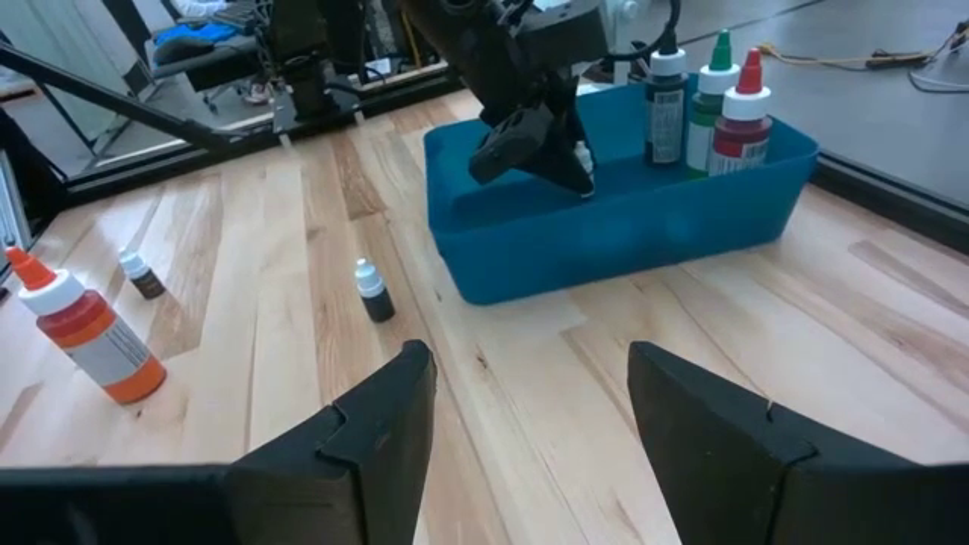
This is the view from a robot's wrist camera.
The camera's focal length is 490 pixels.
Tell me which way, left or right, the TCP should go for the tiny bottle at pixel (371, 288).
left
What's the approach distance from the fingertips to the tiny bottle at pixel (371, 288)? No need to be exact.
217 millimetres
Still short of the blue bin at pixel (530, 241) after the jaws advance 400 millimetres straight ahead? Reply YES or NO.
NO
